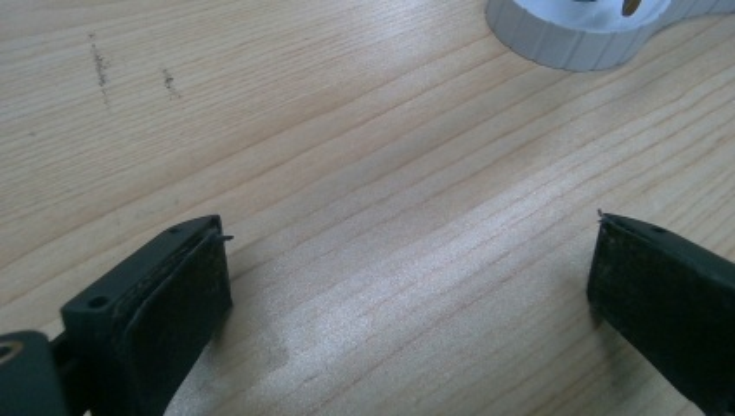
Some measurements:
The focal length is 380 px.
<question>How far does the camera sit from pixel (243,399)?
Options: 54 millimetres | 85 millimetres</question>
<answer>85 millimetres</answer>
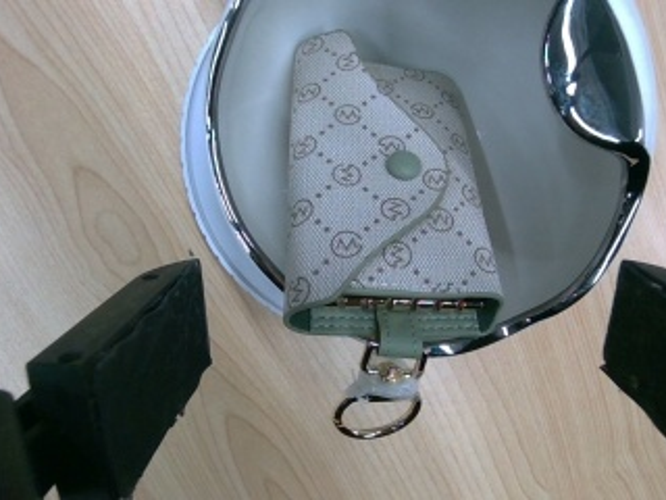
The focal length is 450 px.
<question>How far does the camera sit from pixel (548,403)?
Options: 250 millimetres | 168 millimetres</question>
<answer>250 millimetres</answer>
